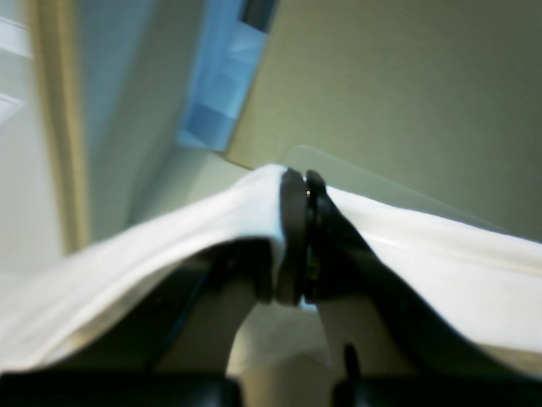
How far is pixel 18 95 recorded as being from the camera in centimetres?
51.8

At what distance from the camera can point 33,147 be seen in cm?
46.1

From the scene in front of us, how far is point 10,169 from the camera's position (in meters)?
0.424

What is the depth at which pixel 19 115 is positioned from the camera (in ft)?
1.615

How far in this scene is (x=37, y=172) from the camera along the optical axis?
1.431 ft

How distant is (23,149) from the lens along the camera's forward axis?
0.454 m

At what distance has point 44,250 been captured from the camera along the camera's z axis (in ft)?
1.221

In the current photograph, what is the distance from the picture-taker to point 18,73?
55.0 centimetres
